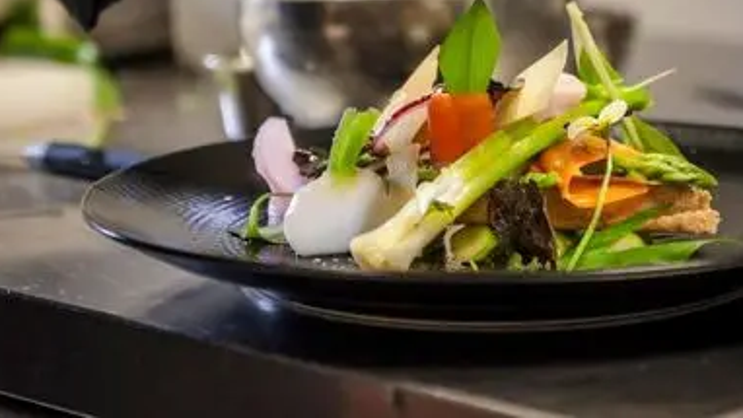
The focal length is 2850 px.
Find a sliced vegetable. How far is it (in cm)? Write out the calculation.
Pixel: (454, 193)
Edges: (360, 265), (578, 109)
Span in the image = sqrt((578 - 360)^2 + (265 - 109)^2) = 268 px
Real span: about 9.9 cm
Depth = focal length * real span / span in the image = 2850 * 9.9 / 268 = 105.3 cm
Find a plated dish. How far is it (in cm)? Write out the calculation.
Pixel: (489, 170)
Edges: (263, 177), (707, 170)
Span in the image = sqrt((707 - 263)^2 + (177 - 170)^2) = 444 px
Real span: about 16.9 cm
Depth = focal length * real span / span in the image = 2850 * 16.9 / 444 = 108.5 cm
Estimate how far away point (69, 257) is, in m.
1.197
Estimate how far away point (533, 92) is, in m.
1.123
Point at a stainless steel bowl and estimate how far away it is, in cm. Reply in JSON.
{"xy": [384, 37], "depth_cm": 146.4}
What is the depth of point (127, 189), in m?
1.160
